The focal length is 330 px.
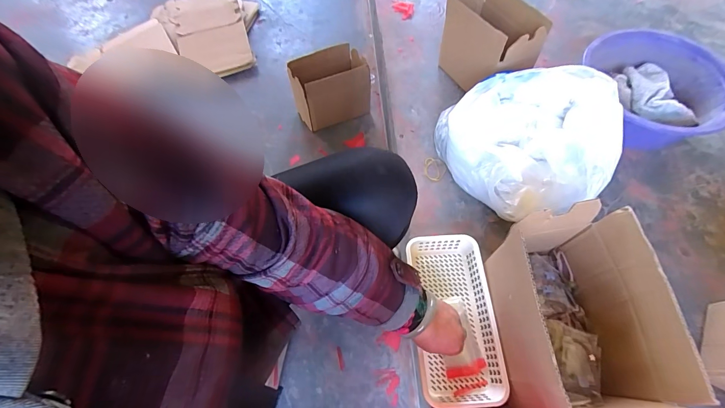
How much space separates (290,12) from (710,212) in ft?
4.697

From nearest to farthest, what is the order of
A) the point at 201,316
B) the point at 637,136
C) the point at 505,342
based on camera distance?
the point at 201,316, the point at 505,342, the point at 637,136

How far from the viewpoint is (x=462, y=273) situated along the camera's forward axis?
608mm

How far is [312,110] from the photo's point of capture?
962mm

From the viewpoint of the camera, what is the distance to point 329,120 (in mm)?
1027

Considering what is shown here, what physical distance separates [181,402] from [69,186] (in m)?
0.145

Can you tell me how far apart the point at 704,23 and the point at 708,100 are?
15.67 inches

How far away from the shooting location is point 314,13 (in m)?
1.326

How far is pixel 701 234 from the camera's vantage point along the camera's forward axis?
24.94 inches

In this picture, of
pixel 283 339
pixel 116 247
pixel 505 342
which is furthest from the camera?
pixel 505 342

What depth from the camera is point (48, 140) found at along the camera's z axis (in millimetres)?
145

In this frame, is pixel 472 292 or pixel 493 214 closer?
pixel 472 292

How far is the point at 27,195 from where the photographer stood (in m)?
0.142

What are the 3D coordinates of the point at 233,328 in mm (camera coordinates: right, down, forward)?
(-103, 99, 264)

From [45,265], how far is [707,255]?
921mm

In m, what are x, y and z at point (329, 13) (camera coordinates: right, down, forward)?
(-0.138, -0.788, 1.365)

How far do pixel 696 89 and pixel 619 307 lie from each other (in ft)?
1.964

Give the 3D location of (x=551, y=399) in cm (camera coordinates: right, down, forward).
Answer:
(21.0, 21.7, 36.7)

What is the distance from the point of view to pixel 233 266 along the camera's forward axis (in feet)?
0.891

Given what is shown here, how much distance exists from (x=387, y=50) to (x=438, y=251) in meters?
0.597

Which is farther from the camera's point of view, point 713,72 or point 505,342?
point 713,72

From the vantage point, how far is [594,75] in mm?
555

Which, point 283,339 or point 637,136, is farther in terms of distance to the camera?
point 637,136
